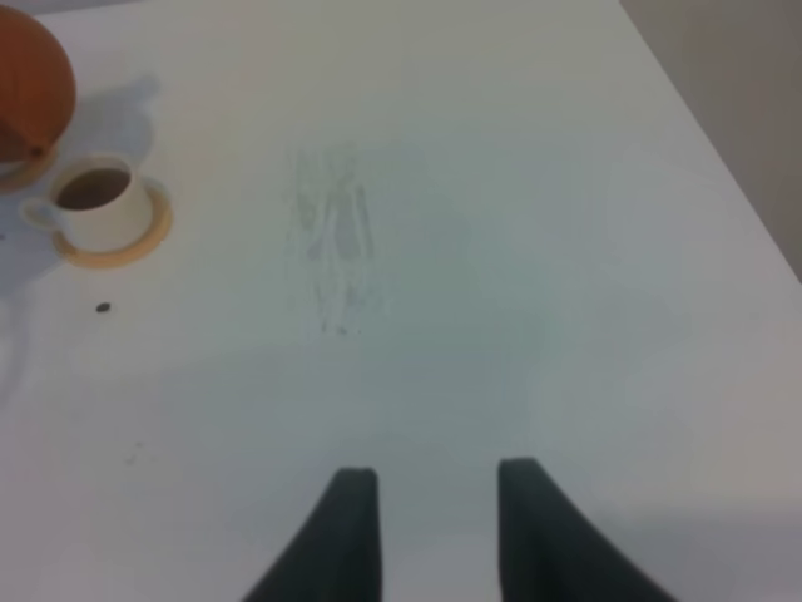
- Considering only the image's vertical axis, to reach the brown teapot, which way does the orange coaster at pixel (127, 256) need to move?
- up
- Suppose the fingers open to 0.089 m. Is the white teacup too wide to slip between them?
- nope
- Tell me which way the white teacup should move sideways to be centred in the frame.
- right
